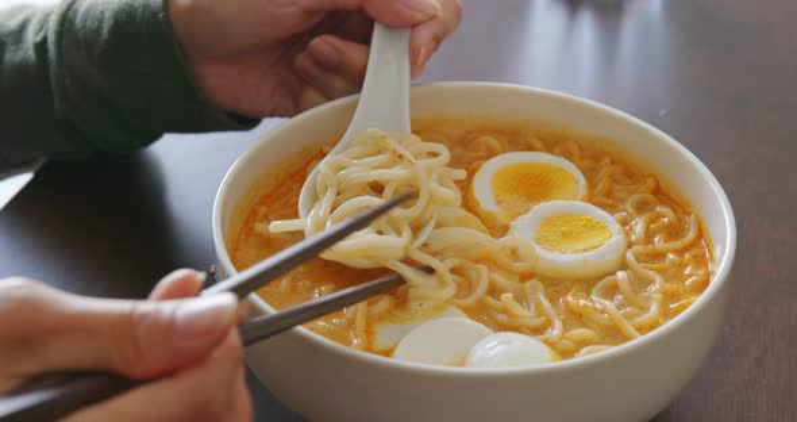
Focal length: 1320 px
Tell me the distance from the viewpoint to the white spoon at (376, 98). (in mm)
624 mm
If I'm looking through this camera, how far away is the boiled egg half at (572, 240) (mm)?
598 mm
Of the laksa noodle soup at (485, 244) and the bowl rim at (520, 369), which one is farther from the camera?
the laksa noodle soup
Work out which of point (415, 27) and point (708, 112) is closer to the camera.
point (415, 27)
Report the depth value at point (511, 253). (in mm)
591 mm
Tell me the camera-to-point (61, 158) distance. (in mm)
685 mm
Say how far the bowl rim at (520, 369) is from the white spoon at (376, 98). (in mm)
200 mm
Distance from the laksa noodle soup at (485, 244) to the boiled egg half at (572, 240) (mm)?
43 mm
